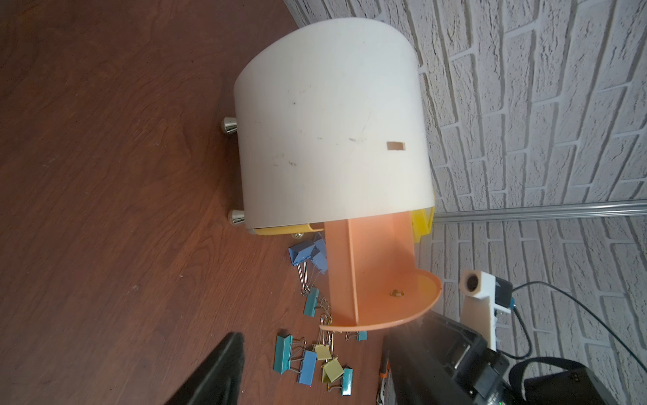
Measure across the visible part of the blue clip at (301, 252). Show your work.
True span ≈ 5.2 cm
Endpoints: (290, 257), (314, 247)
Span in pixels = √((314 - 290)² + (257 - 247)²) = 26 px
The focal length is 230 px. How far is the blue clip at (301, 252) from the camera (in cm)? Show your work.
Depth = focal length × true span / span in pixels = 230 × 5.2 / 26 = 46.0 cm
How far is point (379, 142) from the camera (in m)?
0.199
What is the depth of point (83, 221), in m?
0.212
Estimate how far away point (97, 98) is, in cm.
22.6
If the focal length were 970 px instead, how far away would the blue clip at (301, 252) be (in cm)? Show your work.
Depth = focal length × true span / span in pixels = 970 × 5.2 / 26 = 194.0 cm
